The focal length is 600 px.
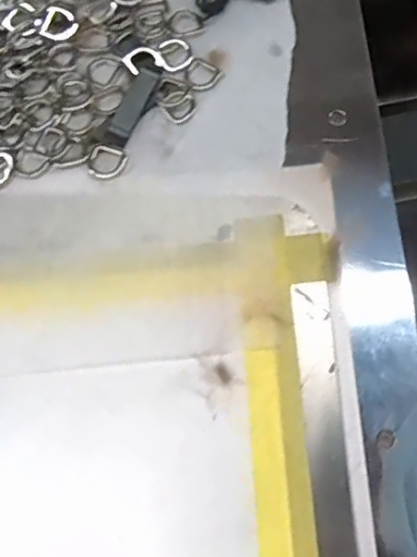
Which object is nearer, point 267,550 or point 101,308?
point 267,550

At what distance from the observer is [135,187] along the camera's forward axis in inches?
12.16

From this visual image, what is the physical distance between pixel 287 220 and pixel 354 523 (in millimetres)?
137

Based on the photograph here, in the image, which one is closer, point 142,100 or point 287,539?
point 287,539

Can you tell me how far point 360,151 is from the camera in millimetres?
295

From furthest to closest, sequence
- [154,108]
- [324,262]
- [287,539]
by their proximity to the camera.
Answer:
1. [154,108]
2. [324,262]
3. [287,539]

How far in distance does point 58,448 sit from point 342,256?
0.506ft

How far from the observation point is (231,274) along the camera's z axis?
0.950 feet

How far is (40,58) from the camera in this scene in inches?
13.04

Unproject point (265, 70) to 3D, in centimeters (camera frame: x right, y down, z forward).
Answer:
(3.1, -11.4, 31.6)

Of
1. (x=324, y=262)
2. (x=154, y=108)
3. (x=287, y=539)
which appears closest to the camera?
(x=287, y=539)

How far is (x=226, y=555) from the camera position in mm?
265

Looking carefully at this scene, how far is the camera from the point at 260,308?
282mm

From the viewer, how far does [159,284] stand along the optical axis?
294mm

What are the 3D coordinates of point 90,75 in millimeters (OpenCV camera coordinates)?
(-64, -112, 326)

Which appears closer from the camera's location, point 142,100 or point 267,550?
point 267,550

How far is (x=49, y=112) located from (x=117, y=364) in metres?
0.140

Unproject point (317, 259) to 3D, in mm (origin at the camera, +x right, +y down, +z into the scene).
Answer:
(53, -10, 288)

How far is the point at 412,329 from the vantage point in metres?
0.274

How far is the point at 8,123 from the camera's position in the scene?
0.325m

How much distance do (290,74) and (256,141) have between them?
0.044 m

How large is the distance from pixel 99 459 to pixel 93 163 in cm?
14.2

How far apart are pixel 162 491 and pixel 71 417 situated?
2.07 inches
